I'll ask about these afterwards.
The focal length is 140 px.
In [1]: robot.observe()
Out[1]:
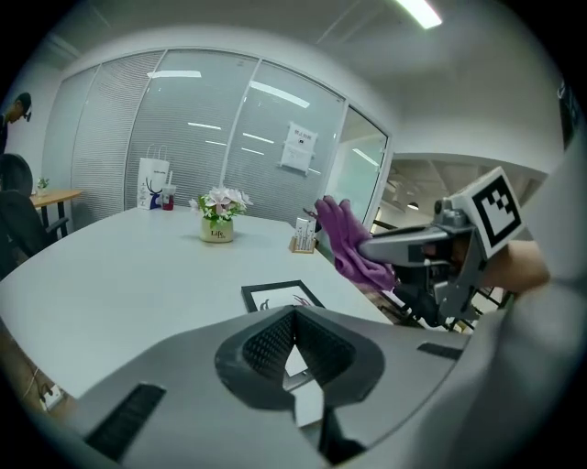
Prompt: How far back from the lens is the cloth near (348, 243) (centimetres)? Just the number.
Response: 17.2

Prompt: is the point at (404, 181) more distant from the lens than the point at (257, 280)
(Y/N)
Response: Y

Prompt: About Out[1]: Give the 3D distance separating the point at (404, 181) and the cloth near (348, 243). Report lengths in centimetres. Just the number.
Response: 407.7

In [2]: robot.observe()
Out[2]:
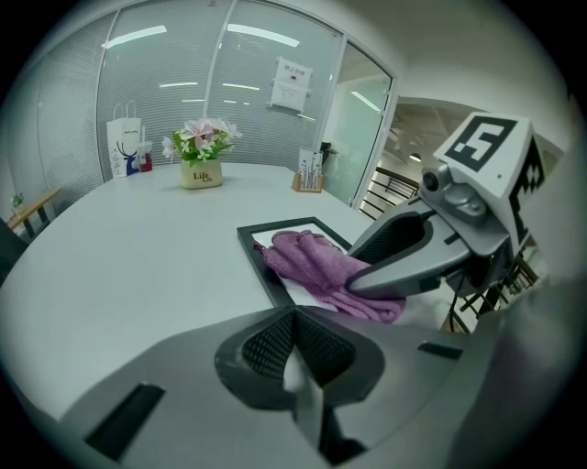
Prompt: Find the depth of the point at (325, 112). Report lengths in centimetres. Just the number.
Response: 112.3

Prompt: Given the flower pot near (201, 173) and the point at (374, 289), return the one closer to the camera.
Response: point at (374, 289)

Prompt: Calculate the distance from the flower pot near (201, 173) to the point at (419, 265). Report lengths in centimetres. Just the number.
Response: 45.1

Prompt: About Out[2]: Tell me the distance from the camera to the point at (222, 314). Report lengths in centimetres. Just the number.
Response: 10.2

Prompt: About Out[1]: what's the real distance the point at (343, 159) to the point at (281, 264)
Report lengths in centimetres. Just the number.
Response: 232.6

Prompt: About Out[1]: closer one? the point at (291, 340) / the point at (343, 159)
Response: point at (291, 340)

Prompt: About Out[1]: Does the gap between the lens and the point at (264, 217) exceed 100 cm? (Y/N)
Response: Y

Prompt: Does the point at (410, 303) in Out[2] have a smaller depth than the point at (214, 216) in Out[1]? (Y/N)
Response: Y

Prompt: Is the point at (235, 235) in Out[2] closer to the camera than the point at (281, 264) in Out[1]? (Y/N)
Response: Y

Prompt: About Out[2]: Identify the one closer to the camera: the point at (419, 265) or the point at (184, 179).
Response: point at (419, 265)

